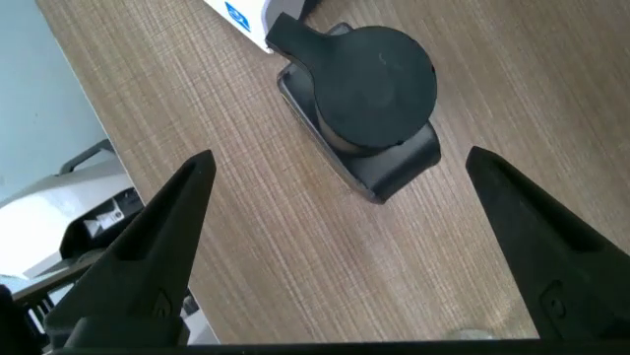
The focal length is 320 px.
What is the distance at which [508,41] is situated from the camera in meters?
0.21

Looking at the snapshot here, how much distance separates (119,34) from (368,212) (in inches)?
8.08

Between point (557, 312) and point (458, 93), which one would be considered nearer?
point (557, 312)

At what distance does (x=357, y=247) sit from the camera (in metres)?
0.21

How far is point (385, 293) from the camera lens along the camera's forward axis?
0.21m

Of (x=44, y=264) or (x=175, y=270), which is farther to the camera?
(x=44, y=264)

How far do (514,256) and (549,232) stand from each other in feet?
0.06

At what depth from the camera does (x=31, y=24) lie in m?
1.01

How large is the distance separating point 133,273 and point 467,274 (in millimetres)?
199

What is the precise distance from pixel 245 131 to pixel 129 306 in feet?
0.52

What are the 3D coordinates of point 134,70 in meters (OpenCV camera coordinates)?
(-0.120, -0.071, 0.214)

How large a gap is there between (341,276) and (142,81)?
0.606 ft

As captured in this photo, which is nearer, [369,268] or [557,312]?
[557,312]

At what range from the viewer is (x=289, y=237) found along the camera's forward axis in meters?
0.21

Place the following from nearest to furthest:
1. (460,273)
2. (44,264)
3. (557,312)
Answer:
(557,312) < (460,273) < (44,264)

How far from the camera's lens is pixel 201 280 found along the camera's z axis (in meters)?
0.21

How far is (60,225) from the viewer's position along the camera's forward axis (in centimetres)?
74.1

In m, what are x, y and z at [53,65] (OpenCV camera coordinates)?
(-0.820, -0.348, 1.005)

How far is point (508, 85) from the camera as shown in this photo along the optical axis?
0.21 metres

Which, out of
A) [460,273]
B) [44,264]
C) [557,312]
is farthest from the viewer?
[44,264]

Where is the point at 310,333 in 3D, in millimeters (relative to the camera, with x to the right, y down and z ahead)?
(-2, 102, 207)

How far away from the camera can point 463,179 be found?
0.683 feet

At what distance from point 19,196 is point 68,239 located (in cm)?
15.5
